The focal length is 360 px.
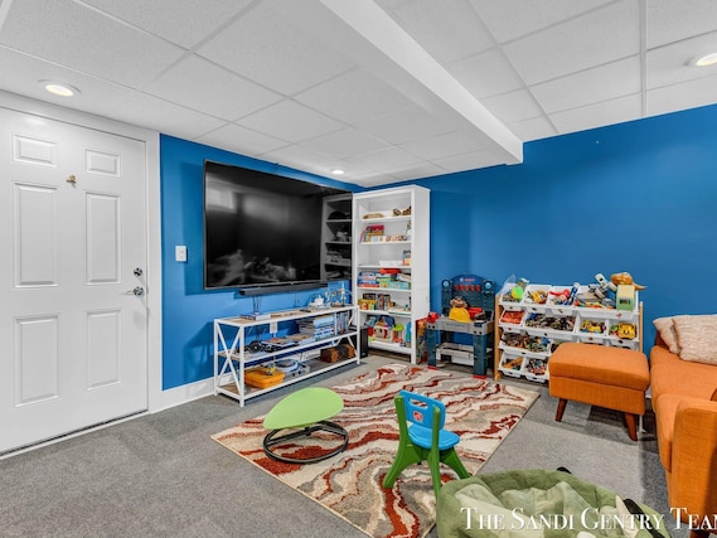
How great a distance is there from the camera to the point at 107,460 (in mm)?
2128

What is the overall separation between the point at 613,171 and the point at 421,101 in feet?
7.25

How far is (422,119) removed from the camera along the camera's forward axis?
2.77m

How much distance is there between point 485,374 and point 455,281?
110 cm

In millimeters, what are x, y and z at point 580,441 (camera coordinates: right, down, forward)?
(1454, 1135, 2410)

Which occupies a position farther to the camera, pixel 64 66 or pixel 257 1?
pixel 64 66

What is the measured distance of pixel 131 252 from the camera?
8.99ft

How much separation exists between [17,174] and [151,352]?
152cm

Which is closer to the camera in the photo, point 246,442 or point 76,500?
point 76,500

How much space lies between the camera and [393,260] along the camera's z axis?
4.80 metres

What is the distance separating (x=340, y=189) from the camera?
14.7ft

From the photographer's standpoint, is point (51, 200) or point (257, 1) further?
point (51, 200)

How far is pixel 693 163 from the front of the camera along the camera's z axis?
3.01m

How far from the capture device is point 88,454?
2198 mm

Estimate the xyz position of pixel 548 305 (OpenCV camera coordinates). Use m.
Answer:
(1.75, 0.34, 3.36)

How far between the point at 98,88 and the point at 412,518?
2.98 metres

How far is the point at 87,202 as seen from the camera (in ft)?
8.25

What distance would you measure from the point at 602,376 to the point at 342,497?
1886 millimetres

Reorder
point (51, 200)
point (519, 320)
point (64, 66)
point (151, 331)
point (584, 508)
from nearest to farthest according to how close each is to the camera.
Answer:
point (584, 508), point (64, 66), point (51, 200), point (151, 331), point (519, 320)

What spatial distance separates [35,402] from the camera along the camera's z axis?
2.28 metres

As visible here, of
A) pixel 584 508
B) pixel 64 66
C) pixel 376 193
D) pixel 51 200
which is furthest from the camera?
pixel 376 193

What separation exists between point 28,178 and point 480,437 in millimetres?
3437

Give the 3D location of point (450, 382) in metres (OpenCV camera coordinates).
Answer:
(0.89, 1.10, 3.51)
